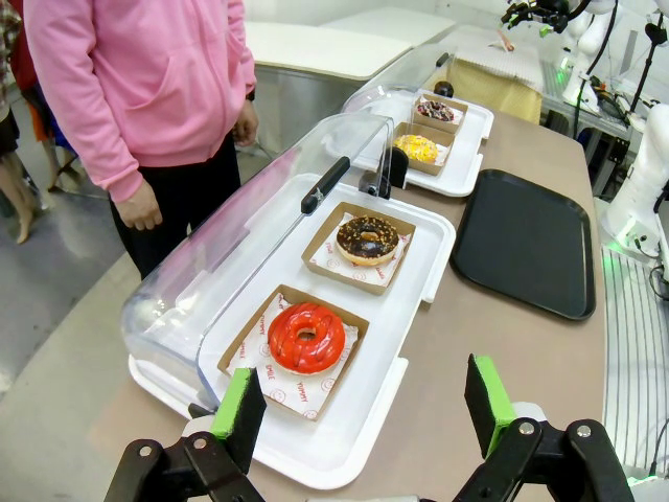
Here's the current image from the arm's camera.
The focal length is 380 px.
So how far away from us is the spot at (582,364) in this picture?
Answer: 0.45 m
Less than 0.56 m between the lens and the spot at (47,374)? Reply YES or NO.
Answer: NO
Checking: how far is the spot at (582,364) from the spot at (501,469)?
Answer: 0.51 m
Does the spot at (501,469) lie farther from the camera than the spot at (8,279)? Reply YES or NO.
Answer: NO
